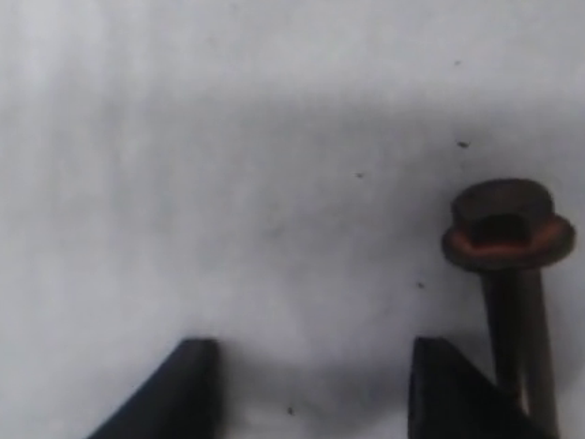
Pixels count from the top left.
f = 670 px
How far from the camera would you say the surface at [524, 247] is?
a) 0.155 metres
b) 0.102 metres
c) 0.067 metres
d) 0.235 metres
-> b)
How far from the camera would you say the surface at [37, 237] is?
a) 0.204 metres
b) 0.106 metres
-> b)
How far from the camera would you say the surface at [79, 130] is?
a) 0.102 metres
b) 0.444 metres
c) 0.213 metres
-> a)
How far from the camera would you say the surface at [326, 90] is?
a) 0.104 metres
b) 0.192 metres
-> a)
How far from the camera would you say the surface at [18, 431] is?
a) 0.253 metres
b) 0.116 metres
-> b)
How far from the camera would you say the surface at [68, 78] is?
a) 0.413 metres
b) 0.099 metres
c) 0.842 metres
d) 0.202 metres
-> b)
